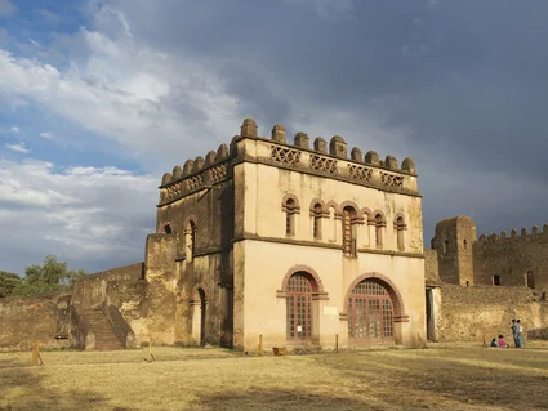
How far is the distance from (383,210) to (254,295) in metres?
7.92

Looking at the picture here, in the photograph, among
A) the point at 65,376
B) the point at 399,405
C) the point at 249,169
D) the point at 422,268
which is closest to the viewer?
the point at 399,405

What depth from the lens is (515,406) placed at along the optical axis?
352 inches

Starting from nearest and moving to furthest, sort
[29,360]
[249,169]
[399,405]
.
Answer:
[399,405]
[29,360]
[249,169]

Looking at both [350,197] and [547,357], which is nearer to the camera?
[547,357]

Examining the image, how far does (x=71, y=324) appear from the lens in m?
23.5

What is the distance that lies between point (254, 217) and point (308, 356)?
5.45 m

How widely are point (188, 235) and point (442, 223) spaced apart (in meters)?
35.2

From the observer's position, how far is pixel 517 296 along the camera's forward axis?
1399 inches

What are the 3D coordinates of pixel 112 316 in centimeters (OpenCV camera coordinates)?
(-623, 430, 2315)

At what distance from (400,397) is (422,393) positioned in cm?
68

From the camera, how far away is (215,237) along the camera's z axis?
78.8 ft

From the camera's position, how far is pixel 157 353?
19.8 meters

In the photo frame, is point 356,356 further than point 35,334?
No

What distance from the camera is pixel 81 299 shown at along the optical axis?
24.1 m

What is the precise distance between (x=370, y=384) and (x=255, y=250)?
1042cm

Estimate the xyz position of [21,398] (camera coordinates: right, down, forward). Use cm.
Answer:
(-409, 314, 972)

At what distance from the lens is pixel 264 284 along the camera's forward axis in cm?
2165

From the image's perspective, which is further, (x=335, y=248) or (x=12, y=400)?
(x=335, y=248)

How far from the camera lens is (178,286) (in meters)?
25.7

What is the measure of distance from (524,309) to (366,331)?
50.2 ft

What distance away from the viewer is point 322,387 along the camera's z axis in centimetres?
1130

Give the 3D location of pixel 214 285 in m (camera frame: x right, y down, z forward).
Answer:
(-2.33, 3.15, 23.42)
